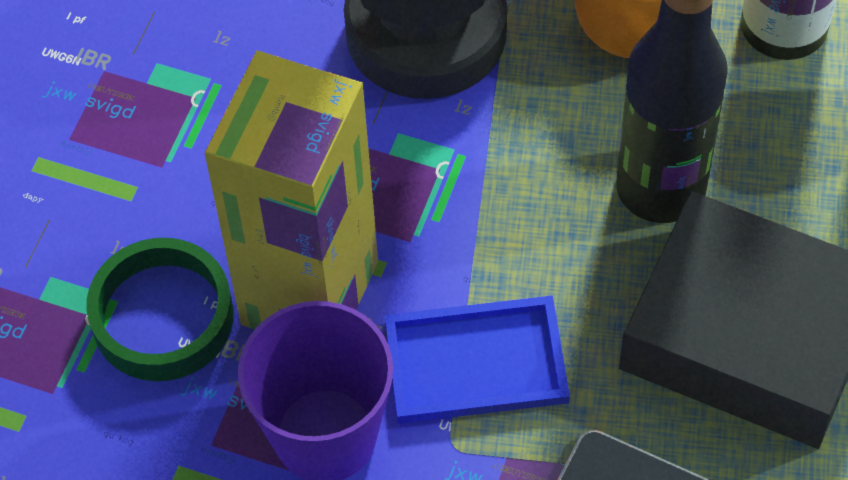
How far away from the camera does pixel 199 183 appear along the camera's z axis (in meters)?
1.434

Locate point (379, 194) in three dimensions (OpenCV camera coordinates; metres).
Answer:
(-0.029, -0.030, 1.427)

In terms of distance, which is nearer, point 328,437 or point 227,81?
point 328,437

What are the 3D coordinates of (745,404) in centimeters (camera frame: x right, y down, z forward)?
(19.7, 10.1, 132.1)

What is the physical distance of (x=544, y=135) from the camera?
1.446 m

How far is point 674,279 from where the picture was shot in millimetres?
1333

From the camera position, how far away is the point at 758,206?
141.5 centimetres

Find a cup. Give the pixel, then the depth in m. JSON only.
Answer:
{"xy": [317, 387], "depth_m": 1.349}

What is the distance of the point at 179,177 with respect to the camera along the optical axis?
143.7 cm

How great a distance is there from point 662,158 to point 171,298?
1.076ft

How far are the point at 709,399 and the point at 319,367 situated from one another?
24.3cm

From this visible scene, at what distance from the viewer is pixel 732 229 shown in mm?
1349

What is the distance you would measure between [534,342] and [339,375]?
12.8cm

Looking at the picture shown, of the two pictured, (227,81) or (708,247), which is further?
(227,81)

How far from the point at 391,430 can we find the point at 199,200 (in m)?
0.212

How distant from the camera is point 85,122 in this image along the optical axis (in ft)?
4.790

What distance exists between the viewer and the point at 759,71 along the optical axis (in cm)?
146.7

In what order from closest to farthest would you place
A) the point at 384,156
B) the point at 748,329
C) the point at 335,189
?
1. the point at 335,189
2. the point at 748,329
3. the point at 384,156
